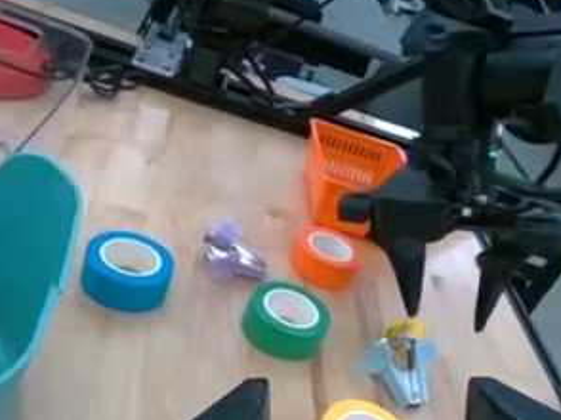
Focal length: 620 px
Width of the green tape @ x=285, y=323 please. In centimetres, please. Leave out the unit.

5.9

please estimate depth for the green tape @ x=285, y=323
In centimetres, please. Leave out the unit.

43.6

